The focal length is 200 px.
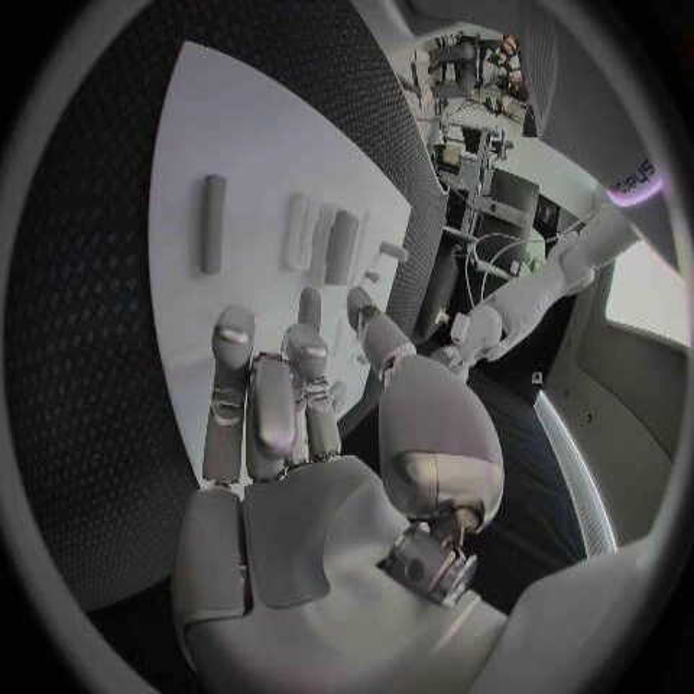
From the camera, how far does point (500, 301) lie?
36.4 centimetres

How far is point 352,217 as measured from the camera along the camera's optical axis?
173mm

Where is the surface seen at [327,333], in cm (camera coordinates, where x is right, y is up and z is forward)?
(-2.0, 1.4, 26.3)

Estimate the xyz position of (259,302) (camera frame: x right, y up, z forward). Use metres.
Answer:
(-0.074, 0.031, 0.162)

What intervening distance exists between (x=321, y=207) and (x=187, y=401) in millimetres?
181

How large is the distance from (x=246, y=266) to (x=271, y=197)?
1.93 inches

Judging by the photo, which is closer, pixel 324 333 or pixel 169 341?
pixel 169 341

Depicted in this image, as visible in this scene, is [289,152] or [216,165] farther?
[289,152]

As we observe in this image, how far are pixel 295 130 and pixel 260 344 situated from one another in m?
0.157

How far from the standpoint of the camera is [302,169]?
14.1 cm

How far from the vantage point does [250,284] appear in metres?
0.148

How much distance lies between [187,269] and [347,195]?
173 mm

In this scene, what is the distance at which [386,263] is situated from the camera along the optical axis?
329 mm

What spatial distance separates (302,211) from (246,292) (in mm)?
72

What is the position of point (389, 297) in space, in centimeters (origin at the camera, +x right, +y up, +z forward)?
(10.2, 8.4, 40.7)

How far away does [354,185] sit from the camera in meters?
0.196

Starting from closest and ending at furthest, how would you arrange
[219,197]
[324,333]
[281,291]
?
[219,197] → [281,291] → [324,333]

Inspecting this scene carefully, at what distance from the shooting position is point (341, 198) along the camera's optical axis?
0.624ft

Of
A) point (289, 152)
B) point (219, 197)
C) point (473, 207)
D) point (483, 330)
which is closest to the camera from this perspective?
point (219, 197)

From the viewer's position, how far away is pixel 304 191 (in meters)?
0.152

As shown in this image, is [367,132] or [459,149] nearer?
[367,132]

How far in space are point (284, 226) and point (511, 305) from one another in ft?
1.576

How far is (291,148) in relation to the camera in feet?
0.406
